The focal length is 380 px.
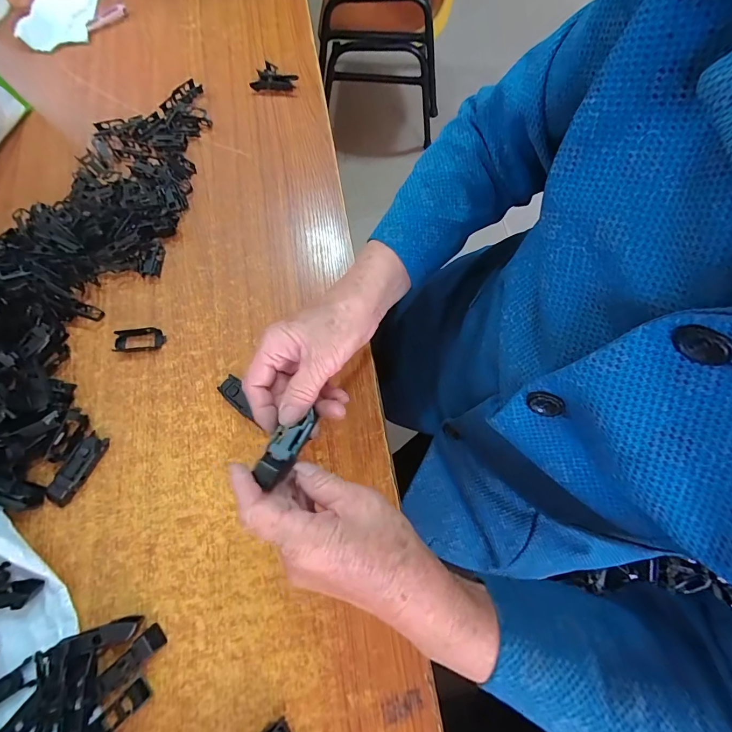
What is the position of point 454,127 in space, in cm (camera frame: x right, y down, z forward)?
(7.7, -21.5, 32.5)

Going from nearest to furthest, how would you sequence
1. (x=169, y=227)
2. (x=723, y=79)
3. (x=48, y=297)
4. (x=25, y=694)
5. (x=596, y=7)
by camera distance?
(x=723, y=79) → (x=596, y=7) → (x=25, y=694) → (x=48, y=297) → (x=169, y=227)

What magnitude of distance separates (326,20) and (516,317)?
0.921m

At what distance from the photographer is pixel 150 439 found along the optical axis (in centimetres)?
36.7

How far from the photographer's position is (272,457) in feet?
0.888

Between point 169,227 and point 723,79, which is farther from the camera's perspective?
point 169,227

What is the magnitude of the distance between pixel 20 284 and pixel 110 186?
14.2 cm

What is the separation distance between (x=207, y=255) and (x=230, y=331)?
9.8 cm

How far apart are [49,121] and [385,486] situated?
62.4 centimetres

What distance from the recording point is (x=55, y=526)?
1.132 ft

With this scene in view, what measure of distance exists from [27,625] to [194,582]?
0.137 meters

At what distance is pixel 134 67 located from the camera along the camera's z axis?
481 mm

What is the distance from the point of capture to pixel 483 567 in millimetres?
441

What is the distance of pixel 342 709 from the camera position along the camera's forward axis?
1.053ft

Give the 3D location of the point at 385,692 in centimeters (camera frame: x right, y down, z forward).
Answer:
(1.3, 25.6, 32.5)

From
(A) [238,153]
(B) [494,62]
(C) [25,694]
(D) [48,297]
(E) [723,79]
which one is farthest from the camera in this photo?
(B) [494,62]

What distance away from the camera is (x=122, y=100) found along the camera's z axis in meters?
0.469

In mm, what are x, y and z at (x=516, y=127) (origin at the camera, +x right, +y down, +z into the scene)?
(116, -187, 283)

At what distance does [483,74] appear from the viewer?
1.483 metres

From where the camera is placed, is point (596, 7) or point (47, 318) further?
point (47, 318)

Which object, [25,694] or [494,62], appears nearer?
[25,694]

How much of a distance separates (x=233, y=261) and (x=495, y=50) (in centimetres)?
167.3

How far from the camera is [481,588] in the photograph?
25.9cm
